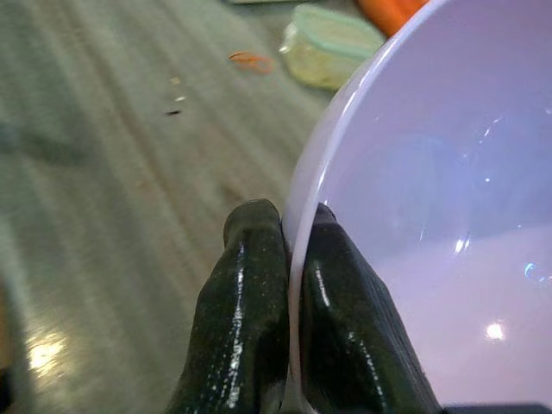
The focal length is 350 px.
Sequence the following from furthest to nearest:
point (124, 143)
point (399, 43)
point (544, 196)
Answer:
point (124, 143) → point (544, 196) → point (399, 43)

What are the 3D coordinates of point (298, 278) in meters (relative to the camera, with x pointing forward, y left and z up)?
(0.065, -0.005, -0.014)

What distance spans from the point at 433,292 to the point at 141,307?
0.415 feet

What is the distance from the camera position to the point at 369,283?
6.2 centimetres

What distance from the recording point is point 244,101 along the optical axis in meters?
0.267

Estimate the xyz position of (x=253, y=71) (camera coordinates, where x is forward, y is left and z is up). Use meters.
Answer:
(0.294, 0.017, 0.111)

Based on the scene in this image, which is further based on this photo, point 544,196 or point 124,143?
point 124,143

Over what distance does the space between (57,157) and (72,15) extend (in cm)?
14.3

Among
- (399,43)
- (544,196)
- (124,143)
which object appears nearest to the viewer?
(399,43)

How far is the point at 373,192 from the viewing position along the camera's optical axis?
0.382ft

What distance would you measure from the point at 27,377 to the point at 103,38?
232 millimetres

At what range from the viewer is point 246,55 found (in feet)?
0.998

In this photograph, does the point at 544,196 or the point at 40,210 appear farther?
the point at 40,210

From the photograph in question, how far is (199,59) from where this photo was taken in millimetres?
282

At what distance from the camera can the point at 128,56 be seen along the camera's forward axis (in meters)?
0.259

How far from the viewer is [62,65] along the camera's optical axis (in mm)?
234

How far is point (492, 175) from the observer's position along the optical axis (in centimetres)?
13.7

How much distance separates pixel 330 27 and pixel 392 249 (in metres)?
0.227

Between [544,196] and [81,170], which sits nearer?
[544,196]

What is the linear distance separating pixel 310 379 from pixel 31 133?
0.682 ft

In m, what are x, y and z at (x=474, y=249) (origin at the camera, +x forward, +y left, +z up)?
(0.143, -0.083, -0.019)

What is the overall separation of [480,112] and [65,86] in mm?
235

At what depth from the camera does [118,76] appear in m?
0.243
